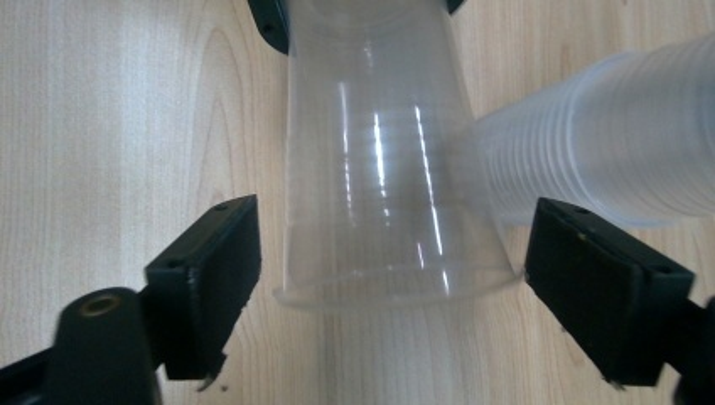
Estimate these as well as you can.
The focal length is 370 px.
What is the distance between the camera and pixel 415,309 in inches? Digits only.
8.5
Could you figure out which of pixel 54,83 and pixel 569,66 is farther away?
pixel 569,66
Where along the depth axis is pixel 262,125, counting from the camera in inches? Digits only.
7.8
